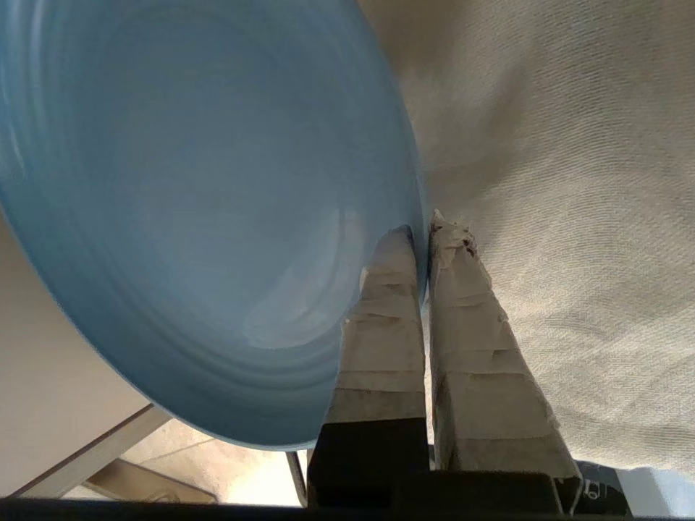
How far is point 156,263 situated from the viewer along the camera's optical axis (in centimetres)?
22.1

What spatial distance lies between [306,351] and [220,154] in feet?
0.288

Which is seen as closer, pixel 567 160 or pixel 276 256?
pixel 567 160

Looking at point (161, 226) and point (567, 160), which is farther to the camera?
point (161, 226)

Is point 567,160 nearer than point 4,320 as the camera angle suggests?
Yes

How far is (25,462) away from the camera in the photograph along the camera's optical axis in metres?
0.237

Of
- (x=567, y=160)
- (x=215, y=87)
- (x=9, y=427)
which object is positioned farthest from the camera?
(x=9, y=427)

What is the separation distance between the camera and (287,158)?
0.172 m

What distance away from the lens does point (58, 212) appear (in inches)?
8.32

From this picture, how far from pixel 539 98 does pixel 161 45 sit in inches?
5.27

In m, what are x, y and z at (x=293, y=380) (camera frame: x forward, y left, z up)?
(0.203, 0.023, -0.052)

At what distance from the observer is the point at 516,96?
0.130 meters

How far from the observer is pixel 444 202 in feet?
0.518

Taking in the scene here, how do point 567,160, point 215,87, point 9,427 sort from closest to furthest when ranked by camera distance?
point 567,160
point 215,87
point 9,427

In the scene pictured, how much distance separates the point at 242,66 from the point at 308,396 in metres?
0.130

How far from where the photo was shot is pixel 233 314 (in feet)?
0.708

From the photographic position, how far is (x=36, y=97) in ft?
0.622

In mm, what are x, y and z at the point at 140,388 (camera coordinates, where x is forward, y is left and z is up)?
(216, 93, -58)

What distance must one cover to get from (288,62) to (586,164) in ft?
0.317

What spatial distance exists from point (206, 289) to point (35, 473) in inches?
5.19

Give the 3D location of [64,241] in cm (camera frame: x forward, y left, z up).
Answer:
(21.5, 12.5, 0.8)

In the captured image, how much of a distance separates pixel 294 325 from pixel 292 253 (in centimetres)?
3.3

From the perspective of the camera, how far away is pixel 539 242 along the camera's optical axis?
0.139 meters
